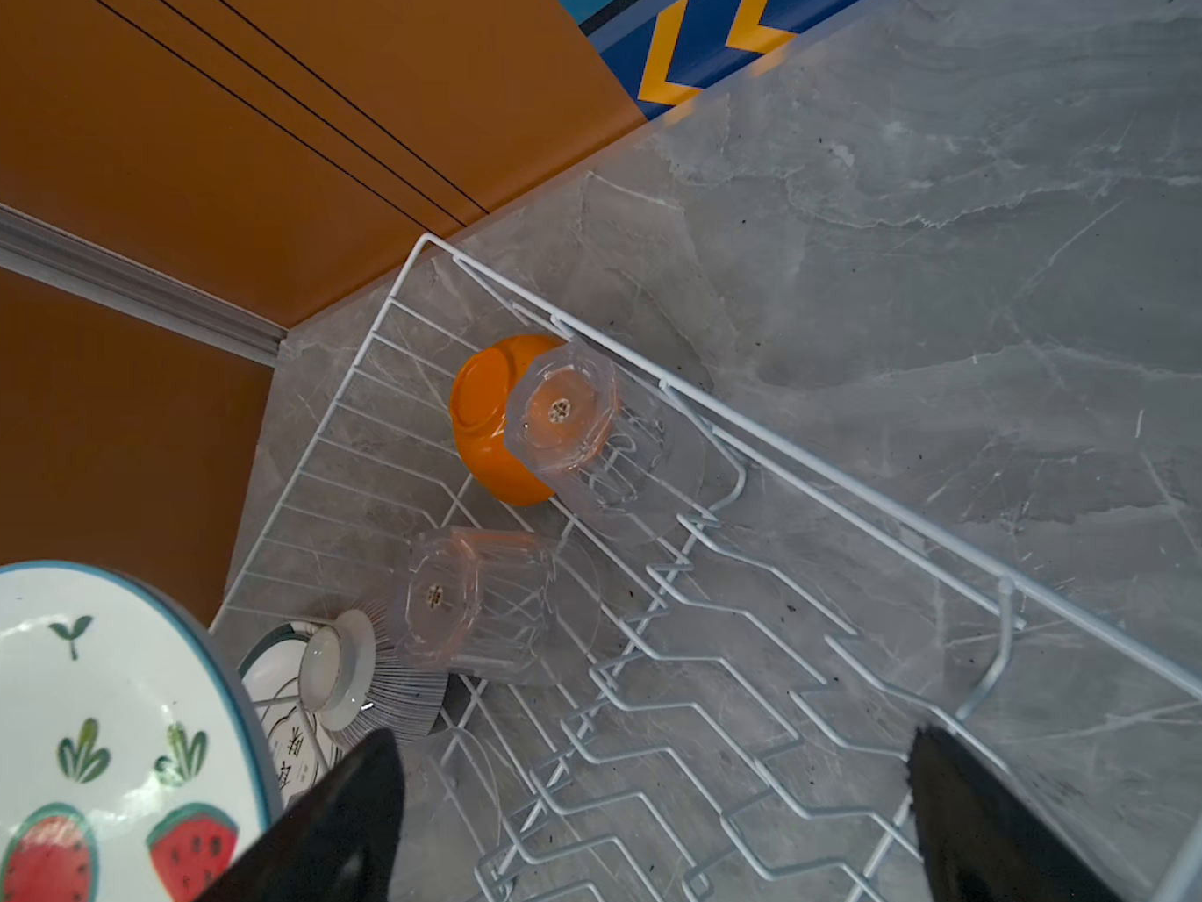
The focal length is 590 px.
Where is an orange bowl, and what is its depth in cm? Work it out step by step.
Location: (490, 374)
Opposite edges: (498, 497), (508, 338)
Size in the image = √((508 − 498)² + (497 − 338)²) = 159 px
True size ≈ 9.7 cm
Depth = focal length × true size ÷ size in the image = 590 × 9.7 ÷ 159 = 36.0 cm
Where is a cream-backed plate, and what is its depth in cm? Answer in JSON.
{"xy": [63, 720], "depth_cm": 19.4}
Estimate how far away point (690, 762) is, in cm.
31.7
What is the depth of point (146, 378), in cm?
69.0
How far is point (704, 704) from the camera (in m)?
0.322
